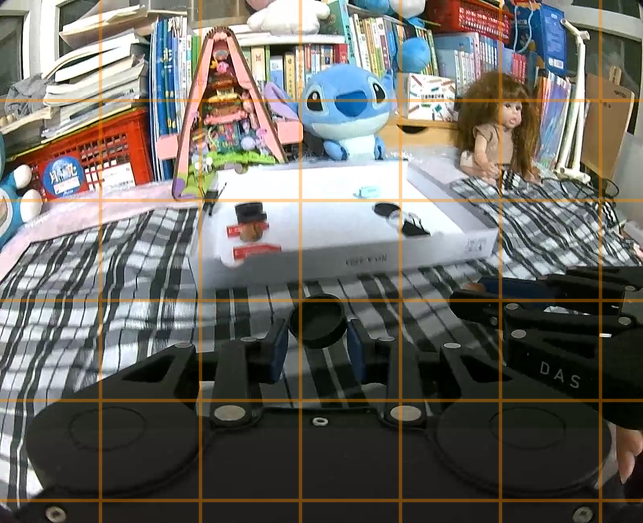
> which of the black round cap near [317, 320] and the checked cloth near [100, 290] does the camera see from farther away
The checked cloth.
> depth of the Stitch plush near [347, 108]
398 millimetres.
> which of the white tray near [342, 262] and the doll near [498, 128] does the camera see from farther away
The doll.
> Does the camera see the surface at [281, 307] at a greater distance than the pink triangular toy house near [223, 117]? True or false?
False.
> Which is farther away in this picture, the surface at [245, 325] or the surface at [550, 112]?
The surface at [550, 112].
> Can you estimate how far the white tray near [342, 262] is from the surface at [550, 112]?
762 millimetres.
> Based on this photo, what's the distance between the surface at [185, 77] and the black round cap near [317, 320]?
468 millimetres.
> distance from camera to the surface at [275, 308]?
232 millimetres.
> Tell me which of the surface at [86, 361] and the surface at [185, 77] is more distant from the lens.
The surface at [185, 77].
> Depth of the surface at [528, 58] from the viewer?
512 millimetres.
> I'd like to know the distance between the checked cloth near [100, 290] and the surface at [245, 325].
158 millimetres.
